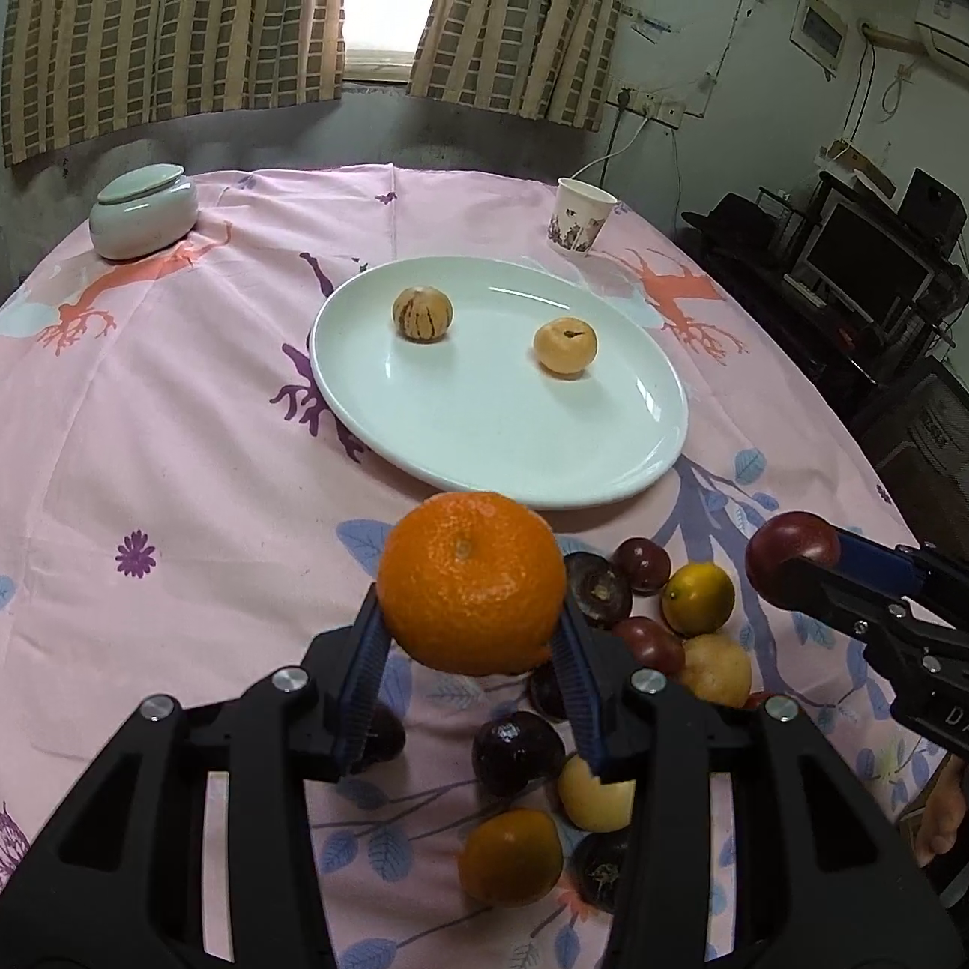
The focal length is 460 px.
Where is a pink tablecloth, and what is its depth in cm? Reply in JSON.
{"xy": [183, 419], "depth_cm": 24.6}
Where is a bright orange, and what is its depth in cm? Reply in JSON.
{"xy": [471, 583], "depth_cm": 9.5}
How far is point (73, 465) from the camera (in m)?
0.206
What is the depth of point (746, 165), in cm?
102.5
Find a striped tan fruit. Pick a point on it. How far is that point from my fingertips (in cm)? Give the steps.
Where the fingertips would meet: pixel (466, 595), depth ≈ 13.1 cm
Striped tan fruit: pixel (423, 315), depth ≈ 30.1 cm
Ahead = object depth - fingertip depth = 30.1 - 13.1 = 17.0 cm
Right of the fingertips ≈ -3.0 cm
Down from the fingertips ≈ -14.4 cm
Distance = √(ahead² + right² + down²) = √(17.0² + (-3.0)² + (-14.4)²) = 22.5 cm
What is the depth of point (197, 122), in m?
0.716
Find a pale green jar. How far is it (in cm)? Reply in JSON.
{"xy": [142, 212], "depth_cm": 33.5}
